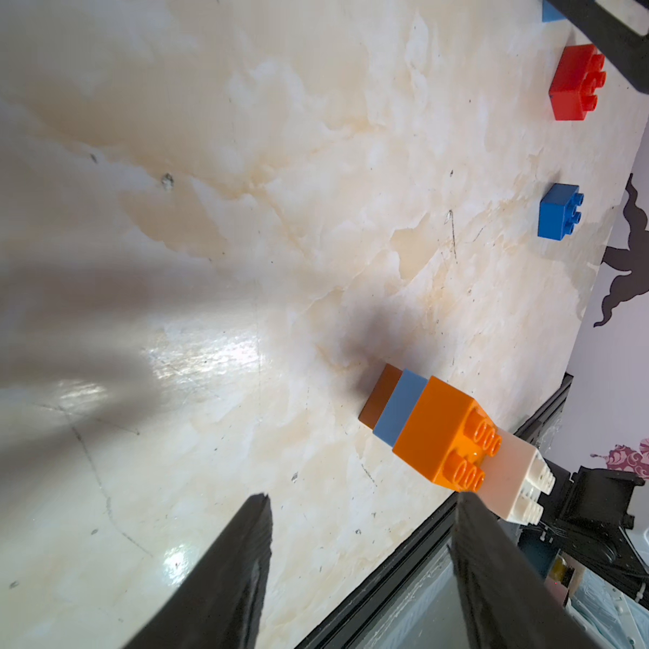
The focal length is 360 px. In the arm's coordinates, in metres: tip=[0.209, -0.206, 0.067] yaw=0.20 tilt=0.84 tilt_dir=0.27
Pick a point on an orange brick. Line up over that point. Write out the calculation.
Orange brick: at (446, 440)
Spot straight below the gripper: (246, 421)
Offset right in the image ≈ 0.045 m
Offset up in the image ≈ -0.005 m
Image right, in the arm's axes = (cos(yaw), sin(yaw)) = (cos(0.20), sin(0.20)) = (0.980, 0.199)
Image up, in the arm's axes = (-sin(yaw), cos(yaw)) = (-0.199, 0.980)
Move = offset right × image right + offset up × image up = 0.045 × (0.980, 0.199) + (-0.005) × (-0.199, 0.980) = (0.045, 0.004) m
Goal = tip + move = (0.209, -0.206) + (0.045, 0.004) = (0.254, -0.202) m
Length of the move = √(0.045² + 0.004²) = 0.045 m
Lined up to begin with (within 0.02 m)? 0.045 ≥ 0.02, so no
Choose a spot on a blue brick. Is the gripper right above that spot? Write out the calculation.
Blue brick: at (410, 386)
Spot straight below the gripper: (246, 421)
Offset right in the image ≈ 0.054 m
Offset up in the image ≈ 0.001 m
Image right, in the arm's axes = (cos(yaw), sin(yaw)) = (cos(0.20), sin(0.20)) = (0.980, 0.199)
Image up, in the arm's axes = (-sin(yaw), cos(yaw)) = (-0.199, 0.980)
Move = offset right × image right + offset up × image up = 0.054 × (0.980, 0.199) + 0.001 × (-0.199, 0.980) = (0.053, 0.012) m
Goal = tip + move = (0.209, -0.206) + (0.053, 0.012) = (0.262, -0.194) m
Length of the move = √(0.053² + 0.012²) = 0.054 m
Lined up (within 0.02 m)? 0.054 ≥ 0.02, so no
